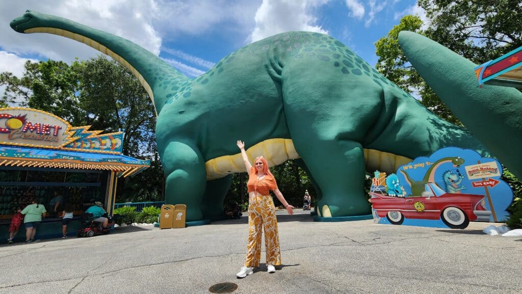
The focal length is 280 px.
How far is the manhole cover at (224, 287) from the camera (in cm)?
220.9
